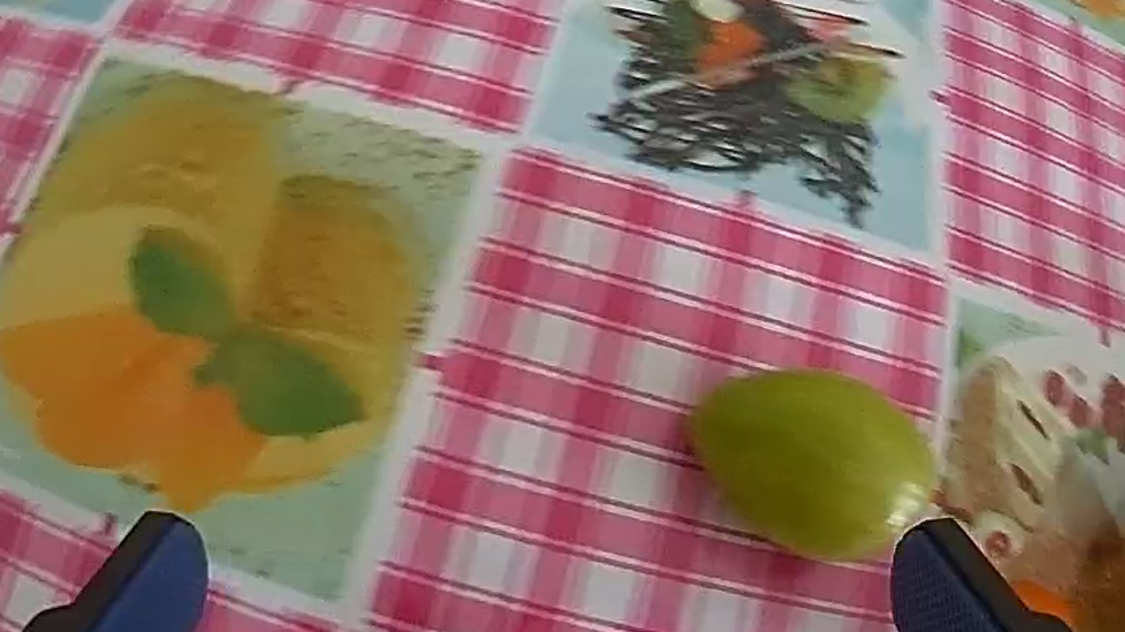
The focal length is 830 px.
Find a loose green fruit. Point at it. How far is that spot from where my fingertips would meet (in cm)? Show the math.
Where the fingertips would meet: pixel (540, 492), depth ≈ 13.1 cm
Loose green fruit: pixel (812, 464), depth ≈ 15.3 cm
Forward = object depth - fingertip depth = 15.3 - 13.1 = 2.2 cm
Right of the fingertips ≈ 5.3 cm
Down from the fingertips ≈ 0.2 cm
Total distance = √(forward² + right² + down²) = √(2.2² + 5.3² + 0.2²) = 5.7 cm
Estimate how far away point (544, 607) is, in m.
0.166
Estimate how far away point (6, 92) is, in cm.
19.8
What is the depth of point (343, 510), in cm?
16.9
